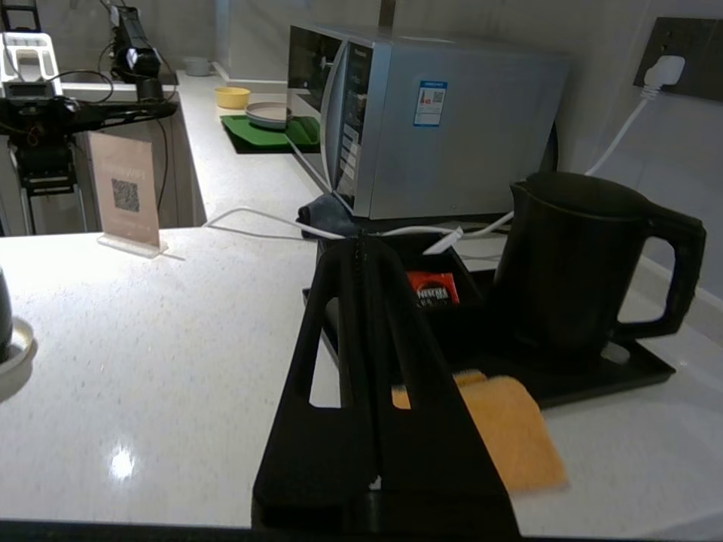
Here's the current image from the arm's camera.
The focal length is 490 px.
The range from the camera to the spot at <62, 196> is 54.9 inches.
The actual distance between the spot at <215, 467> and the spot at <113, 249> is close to 16.0 inches.
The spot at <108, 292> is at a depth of 22.3 inches.
